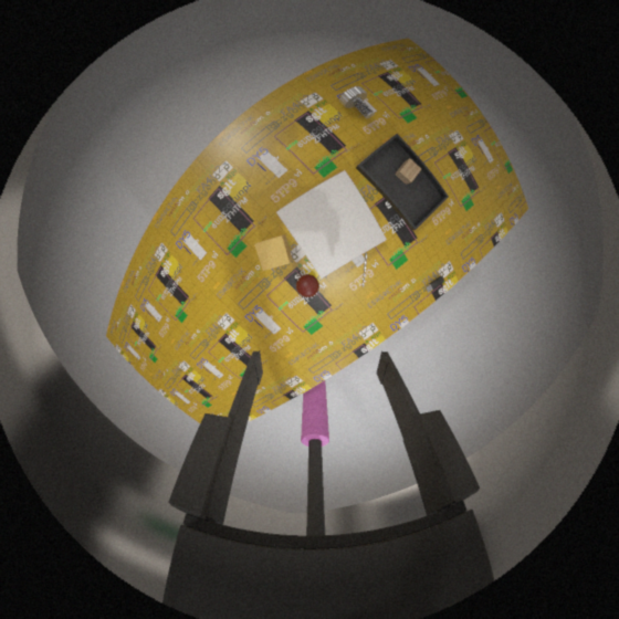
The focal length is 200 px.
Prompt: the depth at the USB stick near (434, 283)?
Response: 0.349 m

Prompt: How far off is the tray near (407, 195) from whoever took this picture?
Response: 0.291 m

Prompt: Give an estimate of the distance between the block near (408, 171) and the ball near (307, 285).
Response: 0.261 m

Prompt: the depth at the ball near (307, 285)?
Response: 0.325 m

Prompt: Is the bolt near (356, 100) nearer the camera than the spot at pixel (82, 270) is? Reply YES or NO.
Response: YES

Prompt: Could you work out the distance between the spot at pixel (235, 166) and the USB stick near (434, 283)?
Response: 0.430 m

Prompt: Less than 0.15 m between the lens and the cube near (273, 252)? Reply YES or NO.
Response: NO

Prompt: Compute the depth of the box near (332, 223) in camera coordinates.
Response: 0.296 m

